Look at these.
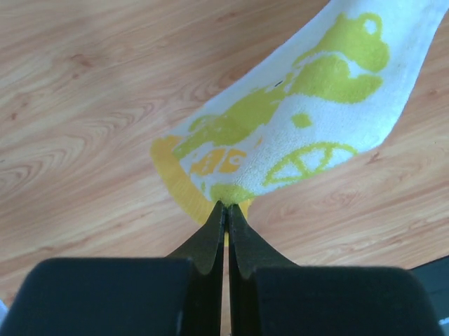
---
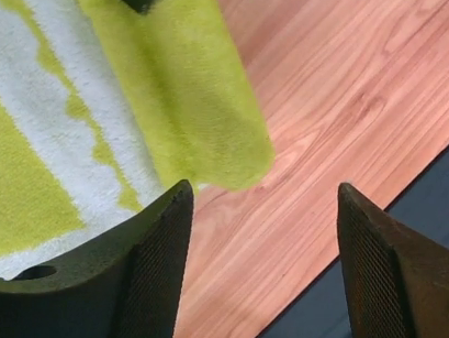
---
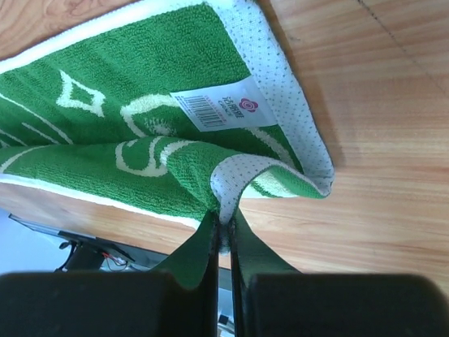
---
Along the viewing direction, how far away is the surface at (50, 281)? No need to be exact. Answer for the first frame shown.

0.03 m

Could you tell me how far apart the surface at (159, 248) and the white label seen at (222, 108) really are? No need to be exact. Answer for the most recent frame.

0.40 m

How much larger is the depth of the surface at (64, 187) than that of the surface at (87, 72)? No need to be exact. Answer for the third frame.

0.05 m

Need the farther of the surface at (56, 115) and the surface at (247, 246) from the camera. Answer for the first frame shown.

the surface at (56, 115)

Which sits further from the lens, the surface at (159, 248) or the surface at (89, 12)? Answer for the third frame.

the surface at (159, 248)

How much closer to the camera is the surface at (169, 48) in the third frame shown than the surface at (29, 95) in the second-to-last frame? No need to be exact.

0.04 m

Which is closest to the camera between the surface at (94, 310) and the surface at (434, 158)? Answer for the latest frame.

the surface at (94, 310)

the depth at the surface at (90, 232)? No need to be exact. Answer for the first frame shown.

0.39 m

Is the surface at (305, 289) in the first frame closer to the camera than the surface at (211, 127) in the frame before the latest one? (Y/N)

Y

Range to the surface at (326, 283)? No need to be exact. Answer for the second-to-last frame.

0.27 m

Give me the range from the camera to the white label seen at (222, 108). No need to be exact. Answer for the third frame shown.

0.15 m

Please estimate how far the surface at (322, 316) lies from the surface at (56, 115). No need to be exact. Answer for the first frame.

0.40 m

